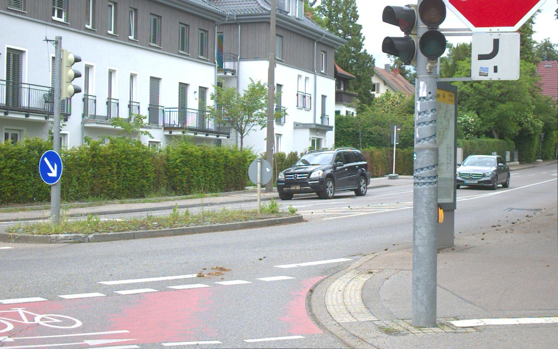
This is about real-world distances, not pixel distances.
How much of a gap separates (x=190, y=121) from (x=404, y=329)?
42434 mm

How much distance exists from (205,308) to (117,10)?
3615 centimetres

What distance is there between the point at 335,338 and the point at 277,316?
114cm

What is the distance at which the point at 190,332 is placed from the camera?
347 inches

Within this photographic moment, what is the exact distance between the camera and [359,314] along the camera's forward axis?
986cm

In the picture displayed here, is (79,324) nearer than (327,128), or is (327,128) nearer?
(79,324)

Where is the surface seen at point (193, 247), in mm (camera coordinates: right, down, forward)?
(-1364, 1248, 16355)

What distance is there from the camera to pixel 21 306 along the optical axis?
33.2 feet

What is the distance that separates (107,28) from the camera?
4366 cm

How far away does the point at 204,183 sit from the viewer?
3724cm

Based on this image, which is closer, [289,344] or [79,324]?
[289,344]

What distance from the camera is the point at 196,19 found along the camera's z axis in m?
51.1

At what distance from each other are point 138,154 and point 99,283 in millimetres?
22560

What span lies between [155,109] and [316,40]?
803 inches

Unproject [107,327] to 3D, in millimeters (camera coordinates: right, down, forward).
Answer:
(-1518, 1392, 8918)

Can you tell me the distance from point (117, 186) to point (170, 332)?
24.8m

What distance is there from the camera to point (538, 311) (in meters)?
9.80

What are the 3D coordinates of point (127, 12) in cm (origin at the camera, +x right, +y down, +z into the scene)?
(-679, -711, 4514)

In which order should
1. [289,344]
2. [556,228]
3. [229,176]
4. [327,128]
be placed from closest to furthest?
[289,344], [556,228], [229,176], [327,128]

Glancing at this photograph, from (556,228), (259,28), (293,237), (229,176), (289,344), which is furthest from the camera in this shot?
(259,28)

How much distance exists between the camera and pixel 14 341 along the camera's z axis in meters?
8.25

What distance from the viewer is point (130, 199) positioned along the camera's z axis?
33.5 meters

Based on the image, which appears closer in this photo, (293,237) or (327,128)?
(293,237)
